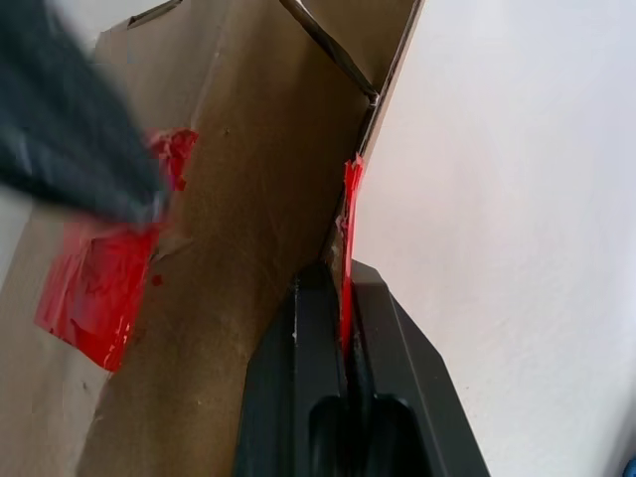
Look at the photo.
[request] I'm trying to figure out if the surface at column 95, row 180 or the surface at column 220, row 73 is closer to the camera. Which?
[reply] The surface at column 95, row 180.
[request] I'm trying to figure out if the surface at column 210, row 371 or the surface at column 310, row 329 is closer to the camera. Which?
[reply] The surface at column 310, row 329.
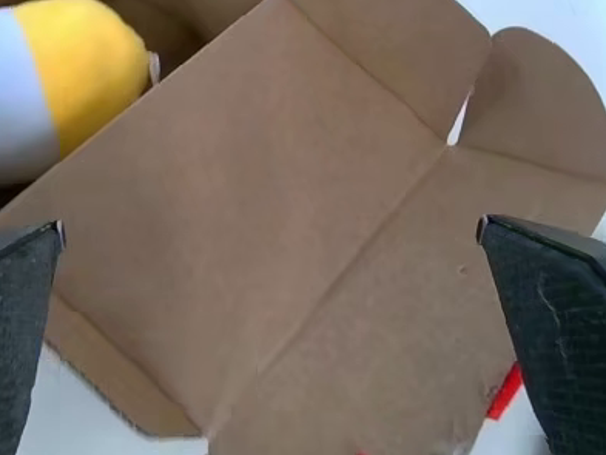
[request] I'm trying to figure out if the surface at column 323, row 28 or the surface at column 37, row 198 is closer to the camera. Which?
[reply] The surface at column 37, row 198.
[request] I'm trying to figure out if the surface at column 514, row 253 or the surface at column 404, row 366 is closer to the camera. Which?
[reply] The surface at column 514, row 253.
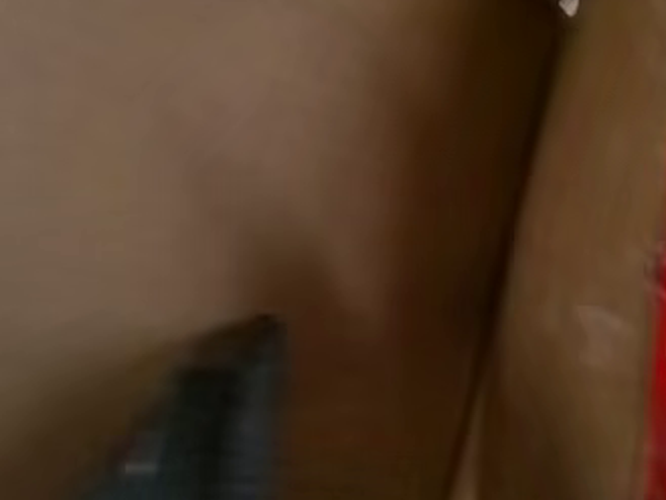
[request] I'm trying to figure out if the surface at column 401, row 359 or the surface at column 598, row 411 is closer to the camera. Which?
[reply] The surface at column 598, row 411.
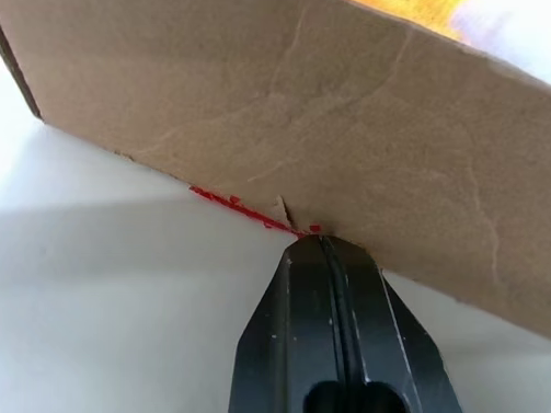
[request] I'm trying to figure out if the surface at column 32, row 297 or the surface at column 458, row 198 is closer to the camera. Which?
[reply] The surface at column 458, row 198.
